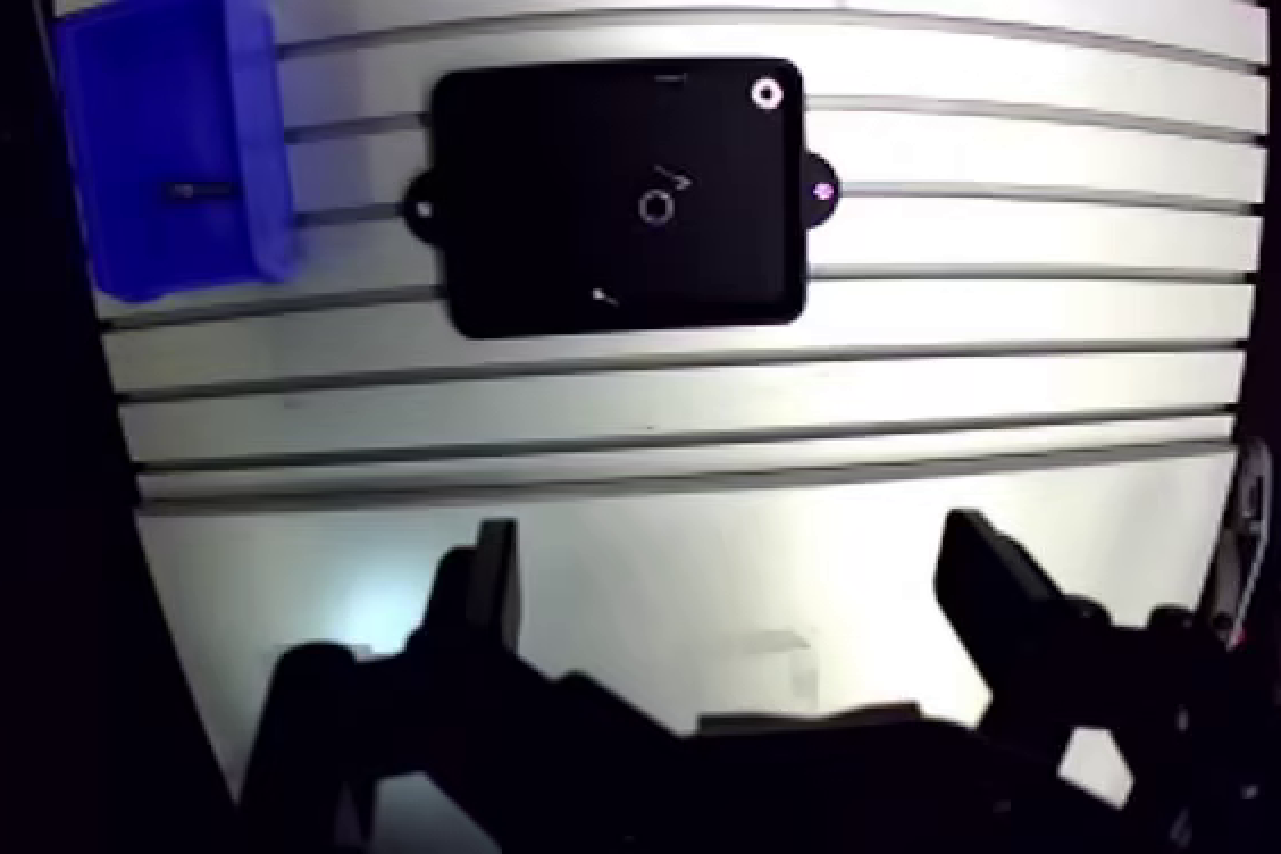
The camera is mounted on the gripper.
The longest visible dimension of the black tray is 249 mm.
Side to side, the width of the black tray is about 153 mm.
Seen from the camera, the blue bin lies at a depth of 441 mm.
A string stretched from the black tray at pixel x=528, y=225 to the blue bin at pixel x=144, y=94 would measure 246 mm.
